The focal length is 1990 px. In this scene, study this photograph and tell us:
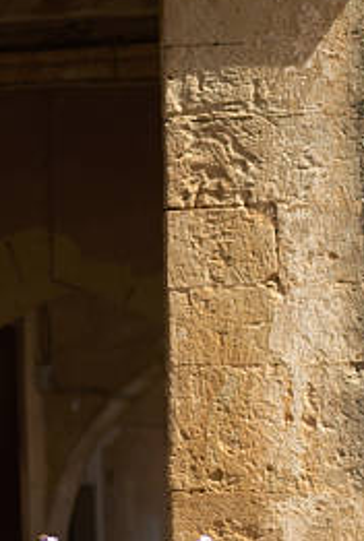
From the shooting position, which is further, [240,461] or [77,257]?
[77,257]

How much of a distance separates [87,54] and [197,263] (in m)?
5.12

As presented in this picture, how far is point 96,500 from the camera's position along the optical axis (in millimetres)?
18432

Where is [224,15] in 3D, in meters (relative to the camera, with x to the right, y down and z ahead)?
(0.10, -0.62, 4.84)

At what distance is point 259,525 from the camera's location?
4.68 m

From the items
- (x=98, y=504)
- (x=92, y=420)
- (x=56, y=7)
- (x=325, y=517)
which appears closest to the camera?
(x=325, y=517)

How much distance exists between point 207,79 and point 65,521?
9.97 metres

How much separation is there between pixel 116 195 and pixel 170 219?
5.12 m

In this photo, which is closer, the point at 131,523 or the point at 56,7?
the point at 56,7

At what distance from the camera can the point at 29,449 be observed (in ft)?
47.2

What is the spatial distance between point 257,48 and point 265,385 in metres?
0.81

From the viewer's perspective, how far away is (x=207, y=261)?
15.6ft

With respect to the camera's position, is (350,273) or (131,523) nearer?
(350,273)

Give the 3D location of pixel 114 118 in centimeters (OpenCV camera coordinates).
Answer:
(-33, -75, 984)

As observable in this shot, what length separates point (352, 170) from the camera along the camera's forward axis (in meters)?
4.72

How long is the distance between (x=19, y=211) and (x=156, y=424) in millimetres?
9871

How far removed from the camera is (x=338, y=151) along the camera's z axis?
473 centimetres

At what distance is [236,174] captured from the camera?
478 centimetres

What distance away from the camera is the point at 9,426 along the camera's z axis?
1433 centimetres

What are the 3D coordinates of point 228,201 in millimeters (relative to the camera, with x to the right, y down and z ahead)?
(112, -166, 4770)

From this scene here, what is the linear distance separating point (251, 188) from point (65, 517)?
10040 millimetres

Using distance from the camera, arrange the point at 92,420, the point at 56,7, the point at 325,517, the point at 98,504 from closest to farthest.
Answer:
1. the point at 325,517
2. the point at 56,7
3. the point at 92,420
4. the point at 98,504

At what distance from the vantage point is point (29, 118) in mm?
9895
